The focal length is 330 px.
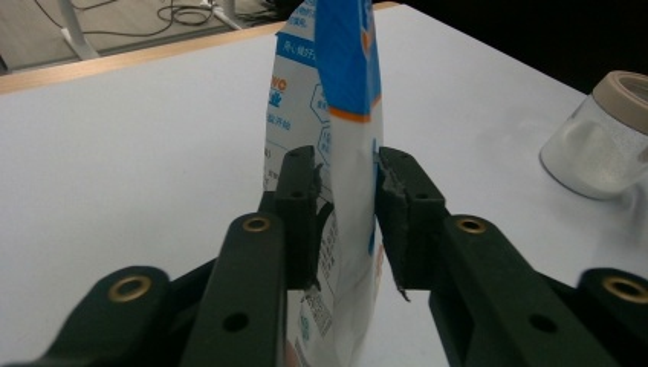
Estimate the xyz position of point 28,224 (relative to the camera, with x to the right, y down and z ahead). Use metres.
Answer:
(-0.178, 0.024, 0.199)

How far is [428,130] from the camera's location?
0.343 m

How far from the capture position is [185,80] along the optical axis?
326 millimetres

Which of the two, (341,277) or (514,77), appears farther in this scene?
(514,77)

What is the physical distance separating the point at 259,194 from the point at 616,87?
301 millimetres

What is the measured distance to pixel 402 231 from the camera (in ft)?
0.273

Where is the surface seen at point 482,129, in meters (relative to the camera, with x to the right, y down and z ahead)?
(0.174, -0.060, 0.364)

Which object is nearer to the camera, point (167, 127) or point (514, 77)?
point (167, 127)

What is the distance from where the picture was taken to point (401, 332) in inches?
7.69

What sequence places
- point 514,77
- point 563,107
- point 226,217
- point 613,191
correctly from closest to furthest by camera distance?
point 226,217 < point 613,191 < point 563,107 < point 514,77

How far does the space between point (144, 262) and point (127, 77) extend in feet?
0.673

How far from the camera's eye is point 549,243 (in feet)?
0.872

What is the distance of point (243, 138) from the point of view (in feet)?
0.933

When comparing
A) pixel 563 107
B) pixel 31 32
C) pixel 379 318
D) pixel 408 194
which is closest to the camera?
pixel 408 194

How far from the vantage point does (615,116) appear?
0.271m

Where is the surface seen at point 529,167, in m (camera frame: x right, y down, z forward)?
(0.207, -0.017, 0.332)

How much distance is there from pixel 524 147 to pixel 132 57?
441mm

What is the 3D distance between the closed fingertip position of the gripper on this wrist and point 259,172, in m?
0.162

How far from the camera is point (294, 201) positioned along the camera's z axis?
8.0 centimetres

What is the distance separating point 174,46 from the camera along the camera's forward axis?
389mm

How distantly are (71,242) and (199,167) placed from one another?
0.305 feet

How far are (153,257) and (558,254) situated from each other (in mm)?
295

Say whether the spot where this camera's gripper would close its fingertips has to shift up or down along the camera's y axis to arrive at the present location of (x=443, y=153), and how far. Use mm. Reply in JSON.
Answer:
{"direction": "up", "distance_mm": 31}

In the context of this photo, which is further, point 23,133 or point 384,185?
point 23,133

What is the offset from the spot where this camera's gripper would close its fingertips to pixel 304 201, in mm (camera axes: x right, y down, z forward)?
(-14, 2, -31)

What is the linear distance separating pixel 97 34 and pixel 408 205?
1.969 m

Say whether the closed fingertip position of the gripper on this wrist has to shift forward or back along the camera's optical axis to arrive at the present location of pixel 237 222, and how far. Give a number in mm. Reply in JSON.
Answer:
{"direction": "back", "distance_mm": 35}
